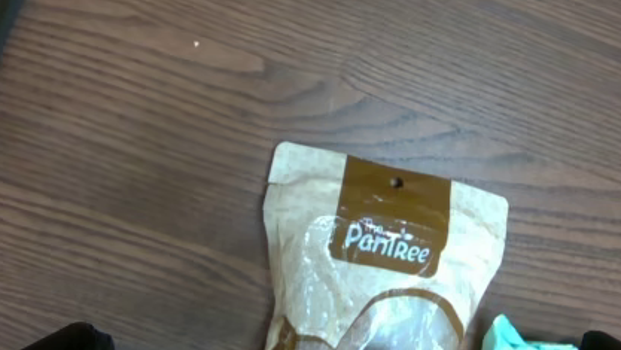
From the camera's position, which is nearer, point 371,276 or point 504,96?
point 371,276

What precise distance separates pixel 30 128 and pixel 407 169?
233 mm

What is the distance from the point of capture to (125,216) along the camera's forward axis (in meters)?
0.301

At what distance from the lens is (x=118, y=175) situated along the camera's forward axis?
0.302 m

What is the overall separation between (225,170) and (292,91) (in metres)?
0.065

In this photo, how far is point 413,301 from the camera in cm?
28.4

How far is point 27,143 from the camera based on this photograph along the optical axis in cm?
30.0

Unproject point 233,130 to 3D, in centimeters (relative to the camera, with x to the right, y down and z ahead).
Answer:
(-4.8, -2.8, 30.6)

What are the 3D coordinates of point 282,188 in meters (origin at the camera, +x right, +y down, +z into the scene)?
(-0.016, 0.008, 0.290)

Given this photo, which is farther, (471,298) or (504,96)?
(504,96)

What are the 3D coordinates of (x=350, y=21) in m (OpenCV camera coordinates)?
(0.026, -0.099, 0.313)

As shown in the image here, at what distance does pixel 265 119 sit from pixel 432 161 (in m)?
0.110

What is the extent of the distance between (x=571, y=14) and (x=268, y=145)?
0.224 metres

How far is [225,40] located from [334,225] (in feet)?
0.443

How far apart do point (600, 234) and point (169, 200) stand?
28.4cm

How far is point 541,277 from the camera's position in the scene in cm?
31.1

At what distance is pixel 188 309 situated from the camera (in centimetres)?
30.0

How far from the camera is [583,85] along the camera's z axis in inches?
12.54

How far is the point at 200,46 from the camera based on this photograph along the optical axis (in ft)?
1.010

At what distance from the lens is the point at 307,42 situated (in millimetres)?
311
